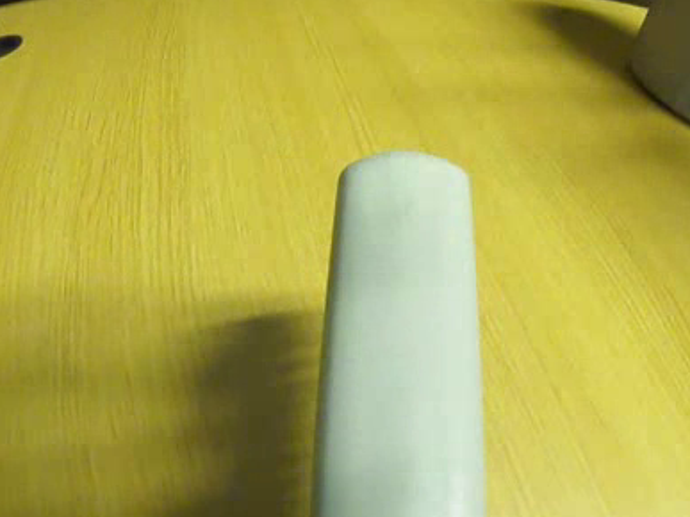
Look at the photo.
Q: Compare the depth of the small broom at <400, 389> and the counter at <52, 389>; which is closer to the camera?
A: The small broom.
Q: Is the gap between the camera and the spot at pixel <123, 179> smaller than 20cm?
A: No.
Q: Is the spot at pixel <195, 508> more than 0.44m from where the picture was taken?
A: No.
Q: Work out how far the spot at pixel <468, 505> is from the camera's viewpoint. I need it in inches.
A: 4.1in.
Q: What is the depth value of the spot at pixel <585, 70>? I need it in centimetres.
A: 46.1cm.
